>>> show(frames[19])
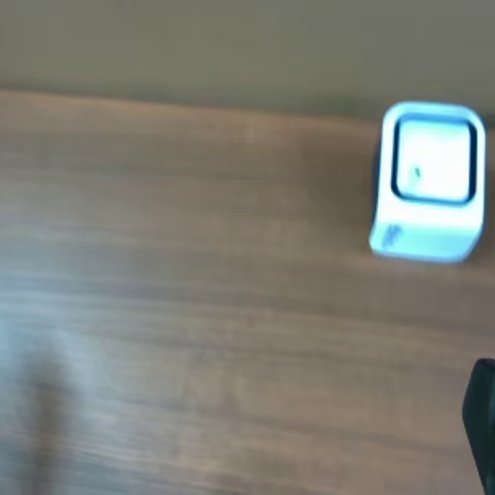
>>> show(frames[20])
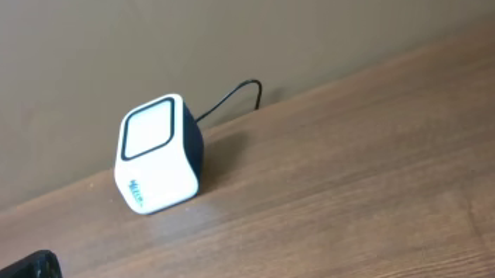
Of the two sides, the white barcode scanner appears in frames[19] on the right.
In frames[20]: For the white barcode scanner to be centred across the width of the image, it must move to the right.
